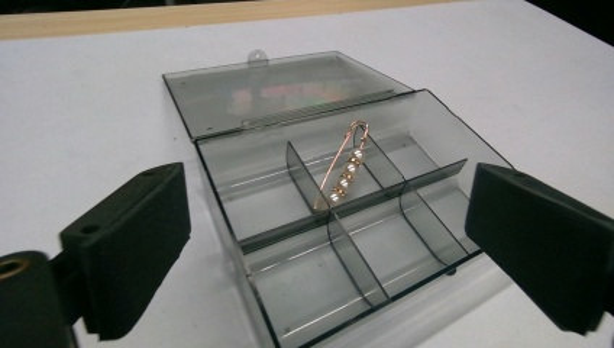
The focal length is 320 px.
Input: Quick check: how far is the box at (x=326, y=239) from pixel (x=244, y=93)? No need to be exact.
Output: 157 mm
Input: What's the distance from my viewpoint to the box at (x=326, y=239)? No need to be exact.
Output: 198 mm
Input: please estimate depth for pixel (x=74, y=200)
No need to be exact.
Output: 194 mm
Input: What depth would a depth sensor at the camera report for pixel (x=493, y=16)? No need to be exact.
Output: 491 mm
